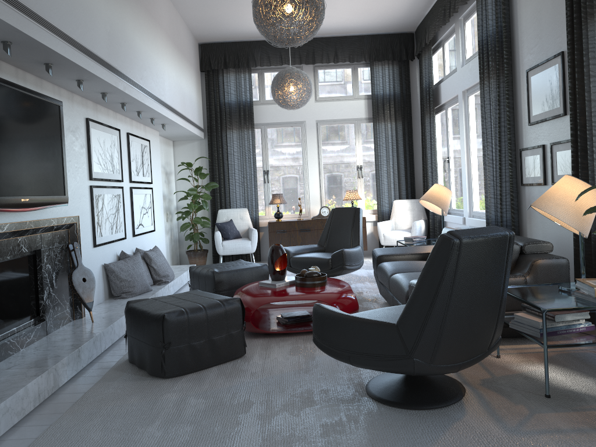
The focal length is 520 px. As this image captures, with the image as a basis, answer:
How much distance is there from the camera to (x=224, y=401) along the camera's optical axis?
2.53 meters

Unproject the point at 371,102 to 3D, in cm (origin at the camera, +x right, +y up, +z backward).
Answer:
(111, 152, -782)

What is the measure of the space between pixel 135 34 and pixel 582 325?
403cm

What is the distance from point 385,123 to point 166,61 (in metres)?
3.44

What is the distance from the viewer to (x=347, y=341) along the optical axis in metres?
2.33

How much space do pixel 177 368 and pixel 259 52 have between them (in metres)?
5.68

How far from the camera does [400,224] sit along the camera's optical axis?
756cm

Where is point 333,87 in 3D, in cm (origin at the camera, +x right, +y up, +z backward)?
(54, 175, -783)

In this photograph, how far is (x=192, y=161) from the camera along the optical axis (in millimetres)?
7815

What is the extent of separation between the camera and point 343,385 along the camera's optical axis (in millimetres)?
2623

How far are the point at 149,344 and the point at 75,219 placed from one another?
54.6 inches

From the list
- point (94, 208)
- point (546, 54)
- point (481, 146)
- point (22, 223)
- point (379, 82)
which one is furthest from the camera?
point (379, 82)

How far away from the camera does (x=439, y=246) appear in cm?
204

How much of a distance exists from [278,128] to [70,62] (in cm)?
477

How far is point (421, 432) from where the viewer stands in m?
2.10

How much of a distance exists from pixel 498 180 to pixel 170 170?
4670 millimetres

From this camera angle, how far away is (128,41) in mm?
4317

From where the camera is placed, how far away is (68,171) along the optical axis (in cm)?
393

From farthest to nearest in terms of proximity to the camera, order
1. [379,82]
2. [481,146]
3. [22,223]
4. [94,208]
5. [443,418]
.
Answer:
[379,82] → [481,146] → [94,208] → [22,223] → [443,418]

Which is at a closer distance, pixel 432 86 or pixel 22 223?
pixel 22 223

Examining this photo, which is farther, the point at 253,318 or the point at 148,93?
the point at 148,93

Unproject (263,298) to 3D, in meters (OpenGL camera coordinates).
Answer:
(-0.24, -0.67, -3.60)

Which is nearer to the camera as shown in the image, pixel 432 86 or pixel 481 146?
pixel 481 146
